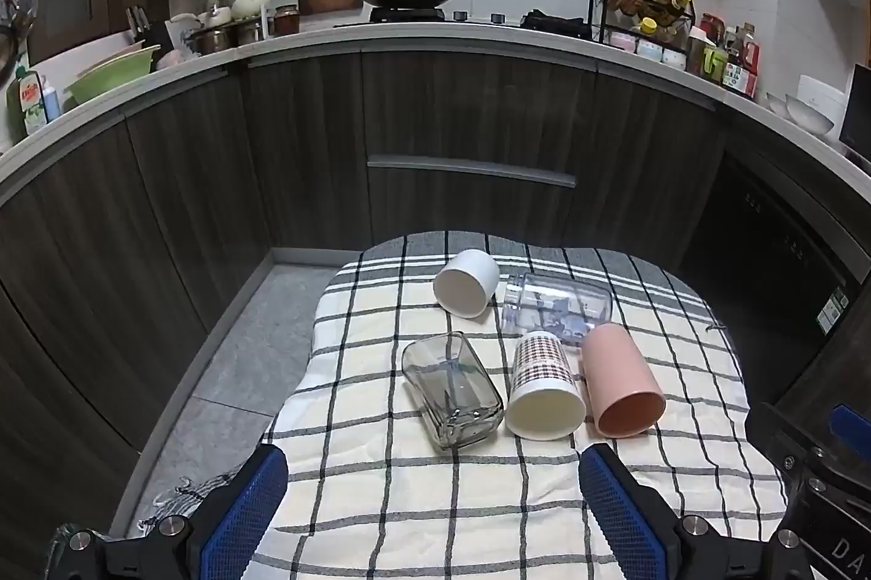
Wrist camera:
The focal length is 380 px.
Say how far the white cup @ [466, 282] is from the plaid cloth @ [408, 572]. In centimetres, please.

30.3 centimetres

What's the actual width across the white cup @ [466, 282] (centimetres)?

6.2 centimetres

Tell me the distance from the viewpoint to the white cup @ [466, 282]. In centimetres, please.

42.1 centimetres

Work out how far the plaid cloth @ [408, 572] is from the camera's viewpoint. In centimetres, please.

25.7 centimetres

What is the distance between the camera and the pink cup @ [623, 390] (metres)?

0.307 metres

